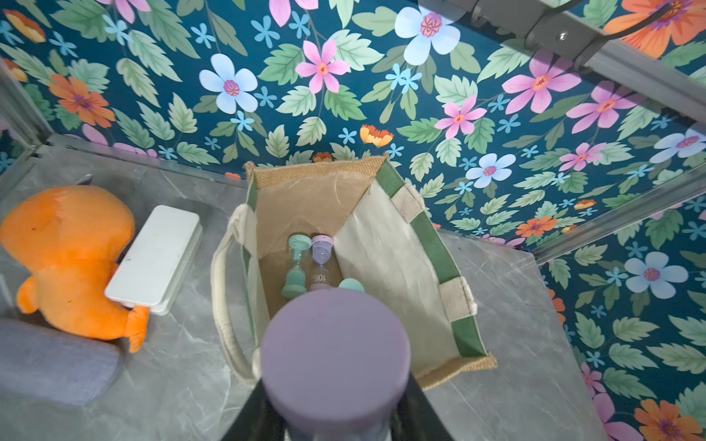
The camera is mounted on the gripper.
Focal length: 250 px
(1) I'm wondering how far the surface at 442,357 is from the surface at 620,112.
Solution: 47.5 cm
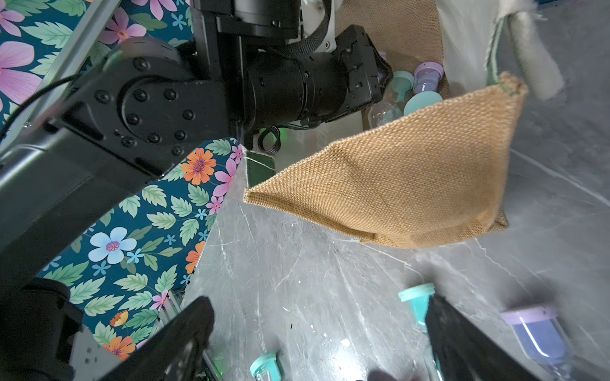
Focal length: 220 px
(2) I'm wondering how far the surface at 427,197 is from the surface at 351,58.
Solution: 13.4 cm
